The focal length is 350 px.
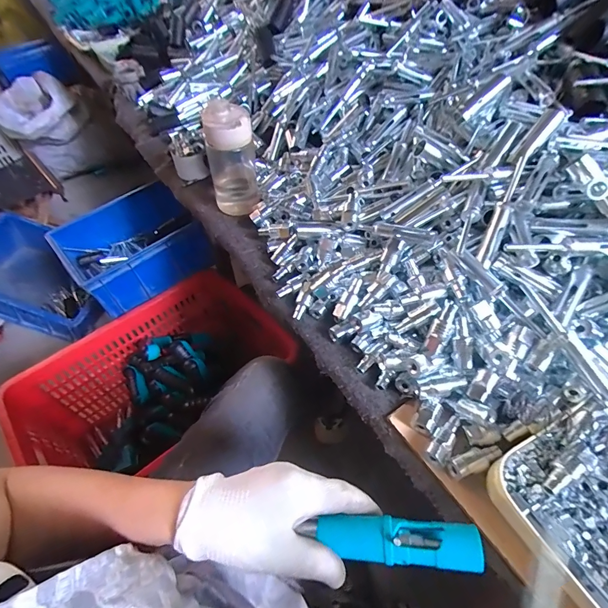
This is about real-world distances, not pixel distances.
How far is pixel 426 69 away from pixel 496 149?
0.22m

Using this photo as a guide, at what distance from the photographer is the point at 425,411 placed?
1.154ft

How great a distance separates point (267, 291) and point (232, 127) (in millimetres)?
228

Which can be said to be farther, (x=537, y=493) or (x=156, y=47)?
(x=156, y=47)

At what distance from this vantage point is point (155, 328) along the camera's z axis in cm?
90.8

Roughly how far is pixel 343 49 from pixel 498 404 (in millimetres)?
609

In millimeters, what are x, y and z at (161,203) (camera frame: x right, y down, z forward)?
(-432, -303, 1052)

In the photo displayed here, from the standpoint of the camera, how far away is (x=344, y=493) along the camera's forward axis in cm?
27.7

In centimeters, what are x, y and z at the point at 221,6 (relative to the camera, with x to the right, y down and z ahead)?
(-20.5, -73.4, 85.9)

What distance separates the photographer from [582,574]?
0.24m

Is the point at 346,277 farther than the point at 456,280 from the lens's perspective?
Yes

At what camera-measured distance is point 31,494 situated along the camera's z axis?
289 mm

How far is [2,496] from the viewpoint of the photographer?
0.28m

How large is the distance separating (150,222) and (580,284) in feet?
3.60

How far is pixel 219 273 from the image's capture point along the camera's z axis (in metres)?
0.97

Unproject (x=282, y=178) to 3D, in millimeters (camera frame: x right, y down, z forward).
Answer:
(-36, -211, 584)

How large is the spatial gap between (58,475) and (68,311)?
1172 millimetres

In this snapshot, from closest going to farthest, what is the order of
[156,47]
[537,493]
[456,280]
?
[537,493], [456,280], [156,47]

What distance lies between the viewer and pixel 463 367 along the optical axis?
361 millimetres

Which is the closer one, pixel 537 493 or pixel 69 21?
pixel 537 493

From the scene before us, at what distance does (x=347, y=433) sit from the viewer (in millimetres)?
908

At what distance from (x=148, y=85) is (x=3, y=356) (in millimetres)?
941

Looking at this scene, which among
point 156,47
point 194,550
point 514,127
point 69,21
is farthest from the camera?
point 69,21
